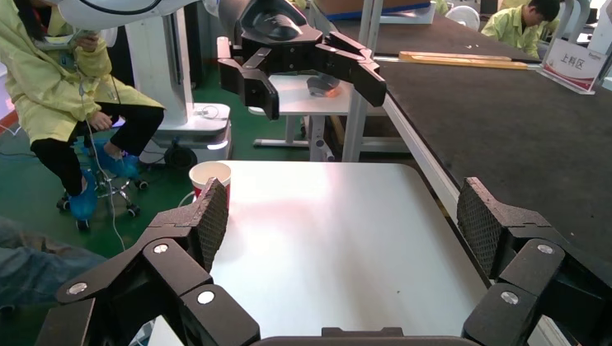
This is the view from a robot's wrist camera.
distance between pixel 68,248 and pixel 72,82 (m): 0.72
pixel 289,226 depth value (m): 0.81
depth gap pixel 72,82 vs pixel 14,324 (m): 0.21
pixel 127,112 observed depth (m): 1.77
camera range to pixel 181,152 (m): 2.23
